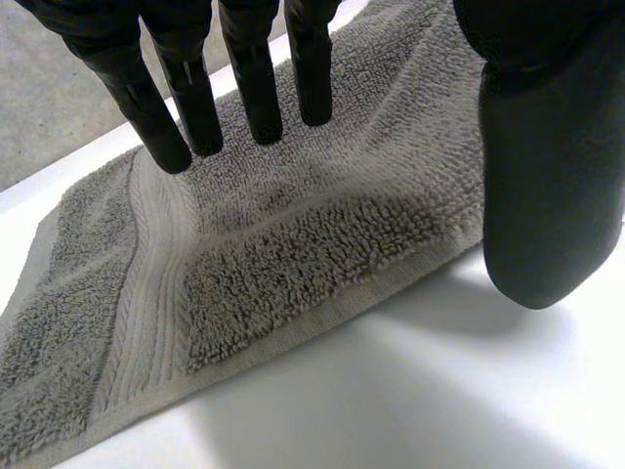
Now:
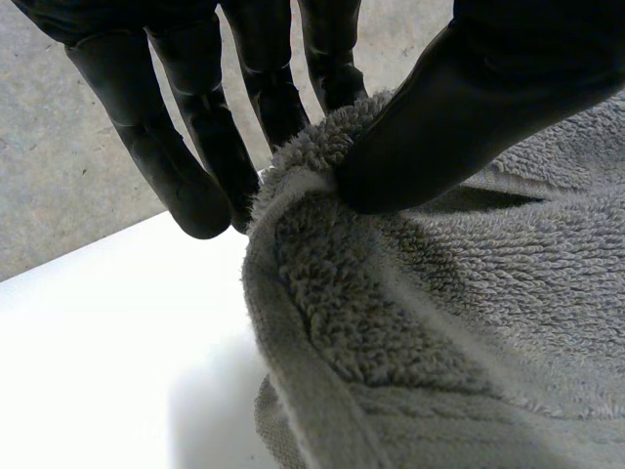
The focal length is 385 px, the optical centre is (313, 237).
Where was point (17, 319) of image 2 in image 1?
out of view
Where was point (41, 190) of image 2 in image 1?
out of view
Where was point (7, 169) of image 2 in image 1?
out of view
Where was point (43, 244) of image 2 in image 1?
out of view
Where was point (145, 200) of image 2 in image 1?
[56, 137]
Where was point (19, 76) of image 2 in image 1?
out of view
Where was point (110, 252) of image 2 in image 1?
[28, 193]
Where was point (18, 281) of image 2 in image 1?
out of view
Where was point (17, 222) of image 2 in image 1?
out of view
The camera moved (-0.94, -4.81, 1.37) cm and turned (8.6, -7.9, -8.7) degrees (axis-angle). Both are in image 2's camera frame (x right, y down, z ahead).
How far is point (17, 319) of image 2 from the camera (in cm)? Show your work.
Same point in image 1: out of view, so can't triangulate
Estimated depth: about 39.5 cm
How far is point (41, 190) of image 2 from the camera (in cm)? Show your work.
Same point in image 1: out of view, so can't triangulate
Estimated depth: about 53.3 cm
